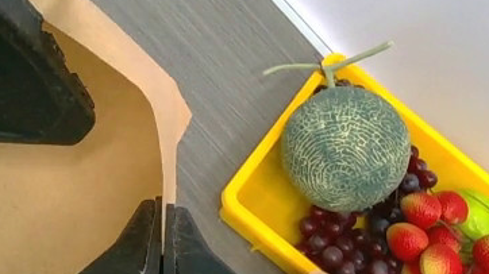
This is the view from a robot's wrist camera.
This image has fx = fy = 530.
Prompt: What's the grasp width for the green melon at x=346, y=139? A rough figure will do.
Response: Approximately 11cm

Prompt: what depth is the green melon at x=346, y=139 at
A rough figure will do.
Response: Approximately 47cm

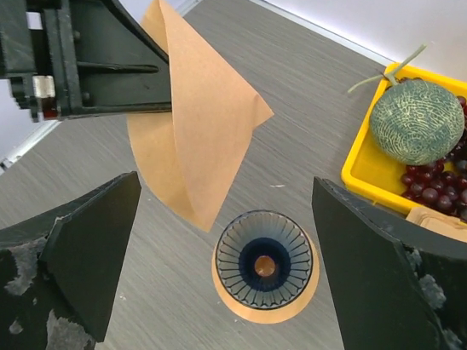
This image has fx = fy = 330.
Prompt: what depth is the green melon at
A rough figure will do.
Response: Approximately 43cm

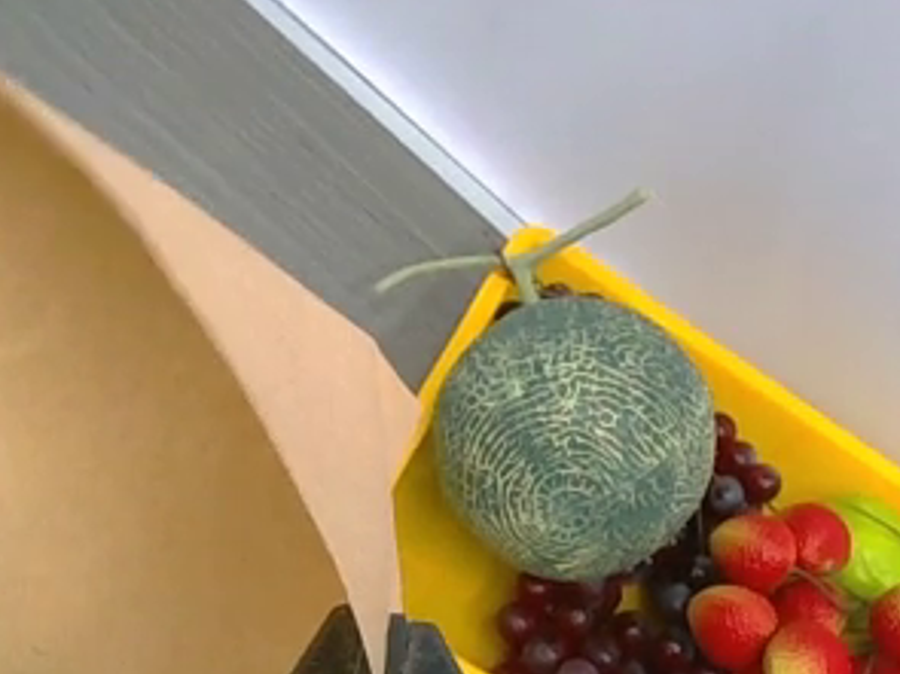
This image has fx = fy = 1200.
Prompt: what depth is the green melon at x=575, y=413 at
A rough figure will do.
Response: Approximately 47cm

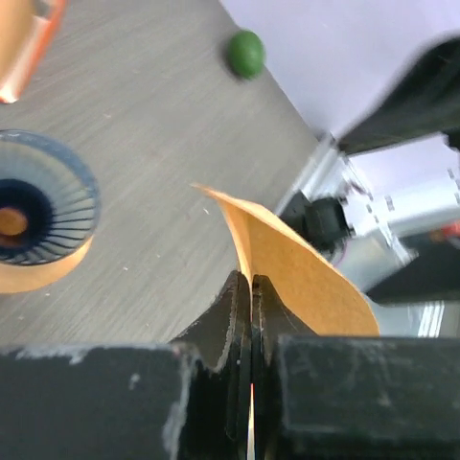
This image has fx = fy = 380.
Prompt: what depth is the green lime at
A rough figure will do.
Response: Approximately 66cm

